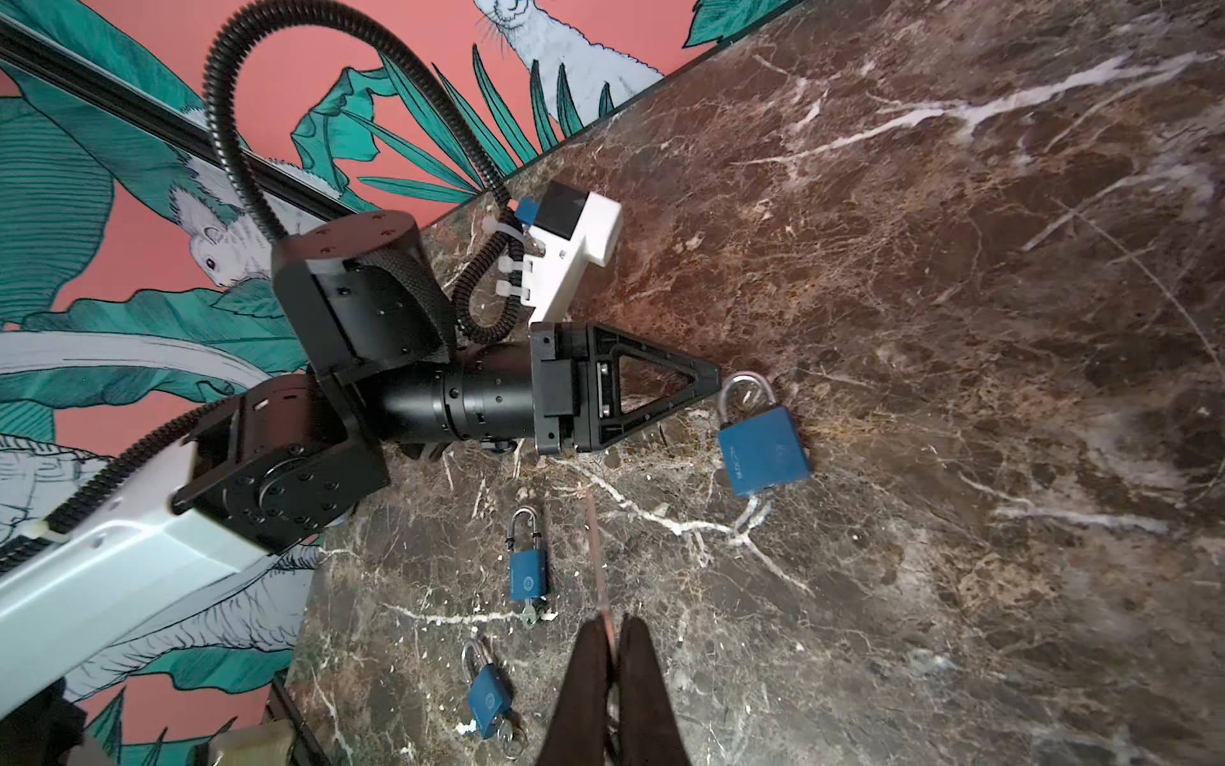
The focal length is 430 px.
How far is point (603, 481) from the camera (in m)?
0.34
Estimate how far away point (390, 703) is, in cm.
46.1
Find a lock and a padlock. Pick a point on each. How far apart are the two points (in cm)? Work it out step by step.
Lock: pixel (529, 586), depth: about 34.9 cm
Padlock: pixel (759, 442), depth: about 25.1 cm
Difference across the image: about 19.3 cm
Depth difference = 34.9 - 25.1 = 9.8 cm
Total distance = sqrt(difference across the image^2 + depth difference^2) = sqrt(19.3^2 + 9.8^2) = 21.6 cm
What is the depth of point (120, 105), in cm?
57.8
